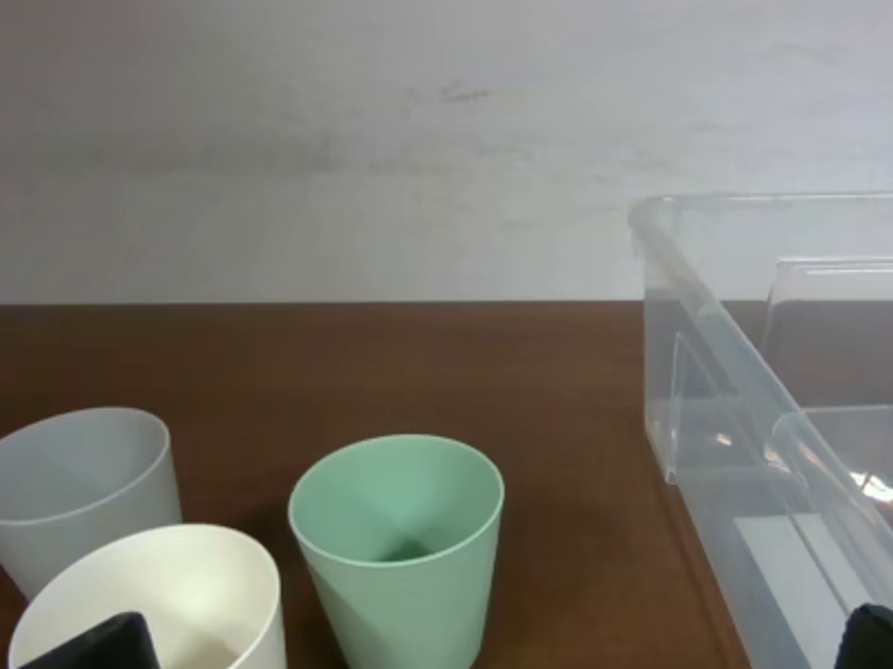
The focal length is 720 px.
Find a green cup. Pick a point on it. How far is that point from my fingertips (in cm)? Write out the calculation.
Where the fingertips would meet: pixel (499, 649), depth ≈ 9.5 cm
Green cup: pixel (396, 503), depth ≈ 30.4 cm
Forward = object depth − fingertip depth = 30.4 − 9.5 = 20.9 cm
Right of the fingertips ≈ -4.6 cm
Down from the fingertips ≈ 1.1 cm
Straight-line distance = √(forward² + right² + down²) = √(20.9² + (-4.6)² + 1.1²) = 21.4 cm
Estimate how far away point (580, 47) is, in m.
0.53
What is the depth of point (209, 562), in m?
0.25
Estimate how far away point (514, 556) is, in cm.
35.6
